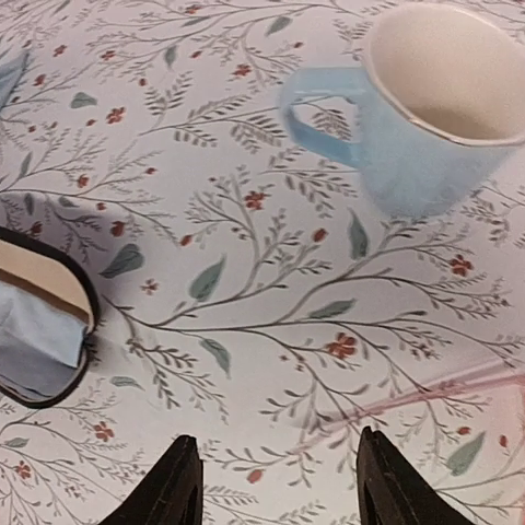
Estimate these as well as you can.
How far to the left or right of where the gripper is pointing is the light blue cloth at (13, 336)?
=> 17.9 cm left
How far is the light blue cloth at (13, 336) beyond where the jaws currently end, along the gripper axis?
=> About 10.5 cm
